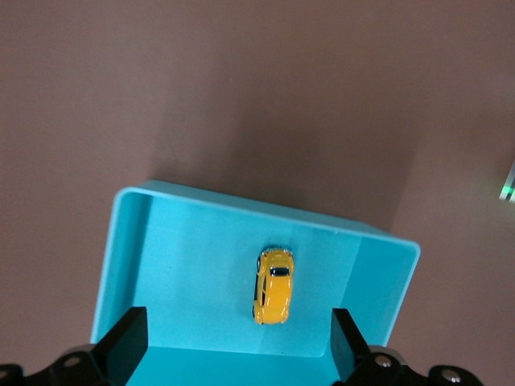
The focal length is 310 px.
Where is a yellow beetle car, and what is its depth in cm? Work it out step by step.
Pixel: (273, 286)
Opposite edges: (270, 324), (277, 248)
Size in pixels = √((277 - 270)² + (324 - 248)²) = 76 px
Physical size ≈ 10.3 cm
Distance from the camera = focal length × physical size / size in pixels = 310 × 10.3 / 76 = 42.0 cm
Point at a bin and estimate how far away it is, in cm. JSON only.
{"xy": [121, 265], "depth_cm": 33.0}
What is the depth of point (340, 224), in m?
0.352
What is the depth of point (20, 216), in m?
0.345
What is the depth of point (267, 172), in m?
0.394
